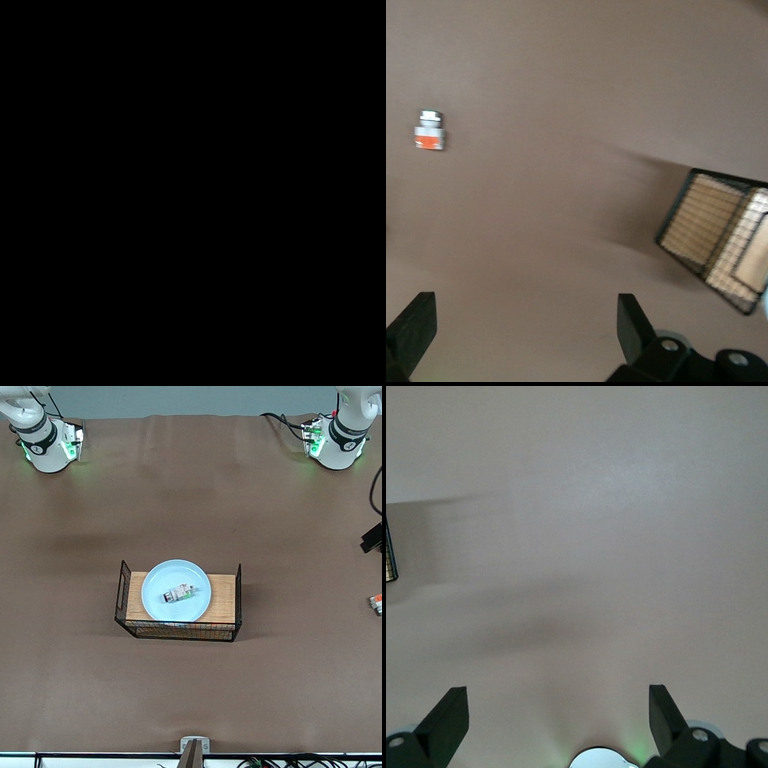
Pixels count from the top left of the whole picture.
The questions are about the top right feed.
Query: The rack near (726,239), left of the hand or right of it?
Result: right
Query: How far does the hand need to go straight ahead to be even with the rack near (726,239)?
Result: 10.3 in
